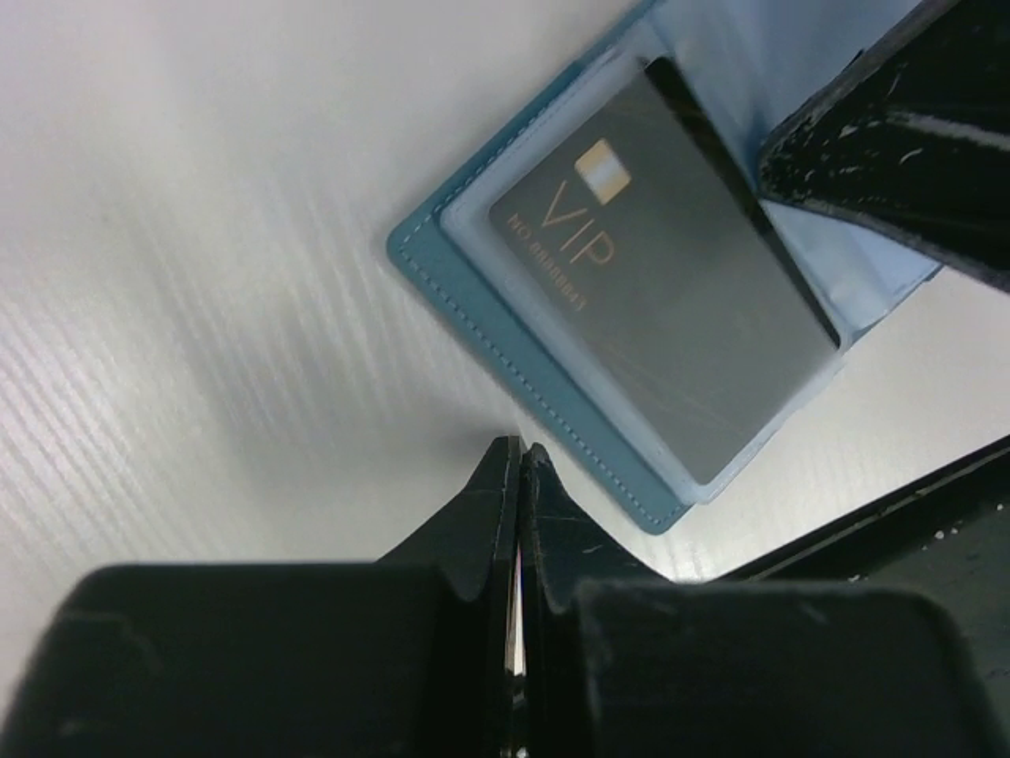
* **the black credit card real width:** 5.1 centimeters
* **the black credit card z distance from camera:** 13.5 centimeters
* **the card holder at pixel column 447, row 248 distance from lens:** 13.0 centimeters
